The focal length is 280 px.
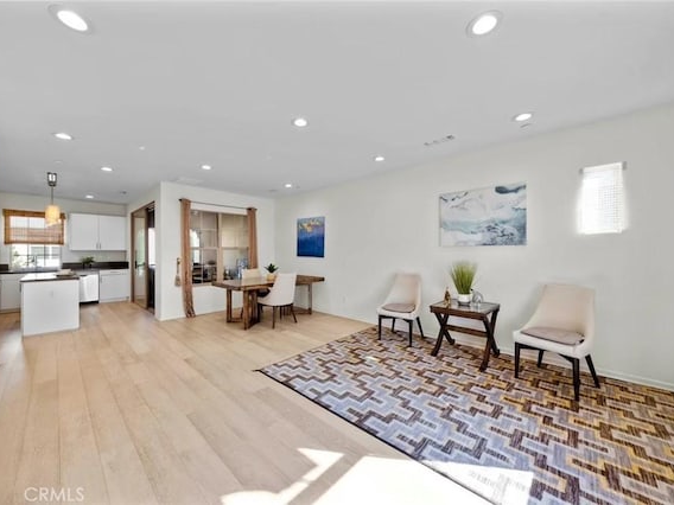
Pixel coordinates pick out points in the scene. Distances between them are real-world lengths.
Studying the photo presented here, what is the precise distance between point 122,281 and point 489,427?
805 cm

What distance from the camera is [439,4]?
1.45m

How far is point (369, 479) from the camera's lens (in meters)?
1.59

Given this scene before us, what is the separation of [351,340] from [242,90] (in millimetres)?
3229

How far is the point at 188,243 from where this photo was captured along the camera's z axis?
5187 millimetres

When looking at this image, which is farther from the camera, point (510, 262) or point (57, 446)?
point (510, 262)

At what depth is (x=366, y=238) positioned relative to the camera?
4972 millimetres

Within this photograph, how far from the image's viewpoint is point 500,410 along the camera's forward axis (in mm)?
2268

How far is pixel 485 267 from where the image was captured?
3624 mm

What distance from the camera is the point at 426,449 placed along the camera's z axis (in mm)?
1833

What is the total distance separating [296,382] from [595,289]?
10.3 feet

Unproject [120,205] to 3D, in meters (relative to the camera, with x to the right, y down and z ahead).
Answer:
(-5.75, -1.24, 7.28)

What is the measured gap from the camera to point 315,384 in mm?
2673

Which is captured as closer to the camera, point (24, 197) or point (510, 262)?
point (510, 262)

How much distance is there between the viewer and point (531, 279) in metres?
3.31

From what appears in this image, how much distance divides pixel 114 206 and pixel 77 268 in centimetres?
174

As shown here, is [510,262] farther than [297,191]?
No

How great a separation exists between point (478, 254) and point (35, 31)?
14.1 ft

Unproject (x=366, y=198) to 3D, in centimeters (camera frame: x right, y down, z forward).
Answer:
(50, -94, 495)

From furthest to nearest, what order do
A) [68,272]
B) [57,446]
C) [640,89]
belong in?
[68,272], [640,89], [57,446]

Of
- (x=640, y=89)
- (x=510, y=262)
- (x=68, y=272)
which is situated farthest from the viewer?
(x=68, y=272)

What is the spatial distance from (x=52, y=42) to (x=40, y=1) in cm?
33

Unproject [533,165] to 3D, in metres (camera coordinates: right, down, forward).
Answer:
(2.23, -0.99, 3.28)
